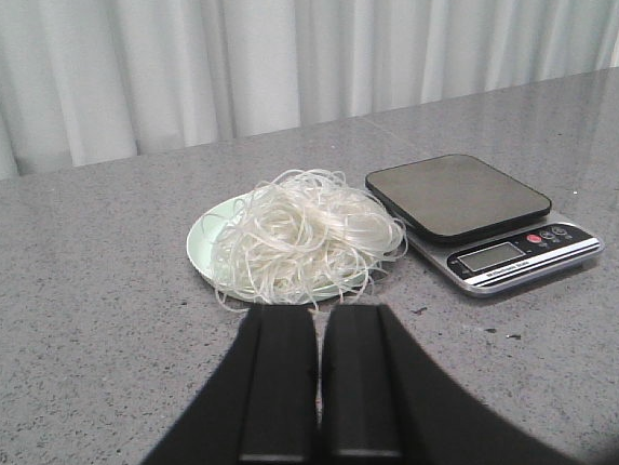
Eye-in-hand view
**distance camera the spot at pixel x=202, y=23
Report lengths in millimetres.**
It's about 695 mm away.

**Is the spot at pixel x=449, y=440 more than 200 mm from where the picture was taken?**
no

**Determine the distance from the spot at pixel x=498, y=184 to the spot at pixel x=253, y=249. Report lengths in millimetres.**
Around 270 mm.

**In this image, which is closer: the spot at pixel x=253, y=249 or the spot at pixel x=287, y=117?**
The spot at pixel x=253, y=249 is the nearer one.

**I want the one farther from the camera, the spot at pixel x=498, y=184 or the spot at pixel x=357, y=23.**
My answer is the spot at pixel x=357, y=23.

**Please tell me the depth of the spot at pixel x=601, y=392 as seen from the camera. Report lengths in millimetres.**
Looks like 346 mm.

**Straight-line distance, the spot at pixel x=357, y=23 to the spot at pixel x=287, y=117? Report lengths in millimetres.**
Estimated: 171 mm.

